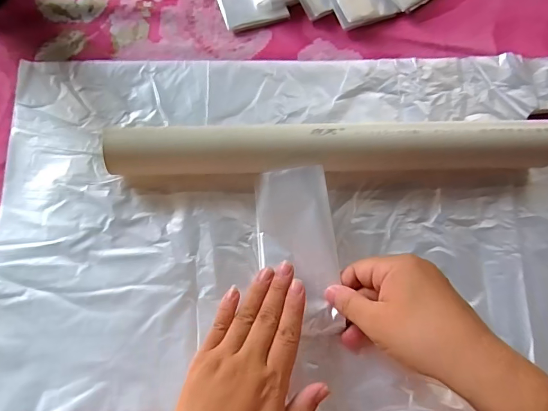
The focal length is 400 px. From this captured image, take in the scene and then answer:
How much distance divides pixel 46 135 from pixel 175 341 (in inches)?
8.52

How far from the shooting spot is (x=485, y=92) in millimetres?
377

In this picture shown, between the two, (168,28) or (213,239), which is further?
(168,28)

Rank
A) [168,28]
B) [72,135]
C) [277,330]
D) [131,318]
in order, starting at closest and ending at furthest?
[277,330] → [131,318] → [72,135] → [168,28]

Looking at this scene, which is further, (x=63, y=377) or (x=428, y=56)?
(x=428, y=56)

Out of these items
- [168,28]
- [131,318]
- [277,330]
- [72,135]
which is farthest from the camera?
[168,28]

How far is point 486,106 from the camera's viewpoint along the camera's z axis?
0.374m

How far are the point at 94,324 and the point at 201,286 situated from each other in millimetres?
89

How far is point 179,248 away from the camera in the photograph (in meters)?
0.327

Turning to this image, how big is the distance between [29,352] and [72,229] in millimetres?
100

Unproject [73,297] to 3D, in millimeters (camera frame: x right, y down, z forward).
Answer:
(-162, 74, 312)

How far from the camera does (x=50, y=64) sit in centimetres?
36.2

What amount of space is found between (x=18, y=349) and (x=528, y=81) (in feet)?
1.596

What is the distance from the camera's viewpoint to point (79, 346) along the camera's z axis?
0.990 feet

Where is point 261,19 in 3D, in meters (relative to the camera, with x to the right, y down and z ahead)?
(-0.013, -0.184, 0.396)

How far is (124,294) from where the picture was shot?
31.5cm

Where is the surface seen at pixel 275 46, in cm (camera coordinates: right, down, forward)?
(0.1, -15.4, 39.0)

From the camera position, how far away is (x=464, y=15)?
0.409 m

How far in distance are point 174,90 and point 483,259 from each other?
302 mm

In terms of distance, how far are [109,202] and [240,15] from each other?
0.725 feet

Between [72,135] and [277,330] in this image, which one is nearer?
[277,330]

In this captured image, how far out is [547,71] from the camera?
0.385m

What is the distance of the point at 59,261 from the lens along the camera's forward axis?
0.319 metres
